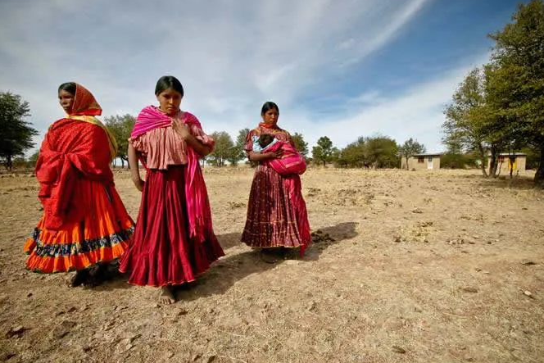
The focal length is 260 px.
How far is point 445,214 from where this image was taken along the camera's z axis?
22.7ft

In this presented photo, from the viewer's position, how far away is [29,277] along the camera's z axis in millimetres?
3368

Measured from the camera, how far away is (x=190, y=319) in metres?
2.47

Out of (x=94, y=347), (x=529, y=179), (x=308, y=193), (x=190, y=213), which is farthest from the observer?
(x=529, y=179)

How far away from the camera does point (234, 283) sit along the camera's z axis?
321cm

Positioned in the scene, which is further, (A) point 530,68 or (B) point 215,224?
(A) point 530,68

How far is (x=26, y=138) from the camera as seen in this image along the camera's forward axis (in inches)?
1196

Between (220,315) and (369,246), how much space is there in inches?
117

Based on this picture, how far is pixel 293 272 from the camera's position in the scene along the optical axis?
3503 mm

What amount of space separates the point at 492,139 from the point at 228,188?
1329 cm

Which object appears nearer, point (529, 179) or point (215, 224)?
point (215, 224)

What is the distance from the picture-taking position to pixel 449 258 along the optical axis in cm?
392

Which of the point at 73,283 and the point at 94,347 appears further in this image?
the point at 73,283

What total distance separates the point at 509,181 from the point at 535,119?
29.4 feet

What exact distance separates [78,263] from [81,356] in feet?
4.20

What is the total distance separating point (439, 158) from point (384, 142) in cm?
1246

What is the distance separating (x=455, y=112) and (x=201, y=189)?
29.2 metres

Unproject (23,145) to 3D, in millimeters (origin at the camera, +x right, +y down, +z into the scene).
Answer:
(-29064, -4190, 30145)

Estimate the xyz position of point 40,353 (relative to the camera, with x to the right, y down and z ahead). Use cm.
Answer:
(-179, 134, 198)

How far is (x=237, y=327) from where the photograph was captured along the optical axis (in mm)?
2354

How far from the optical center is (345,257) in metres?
4.03

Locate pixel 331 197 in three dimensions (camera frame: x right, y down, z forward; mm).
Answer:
(2294, 641, 10008)

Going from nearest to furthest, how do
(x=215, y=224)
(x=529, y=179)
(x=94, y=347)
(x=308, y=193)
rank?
(x=94, y=347) → (x=215, y=224) → (x=308, y=193) → (x=529, y=179)
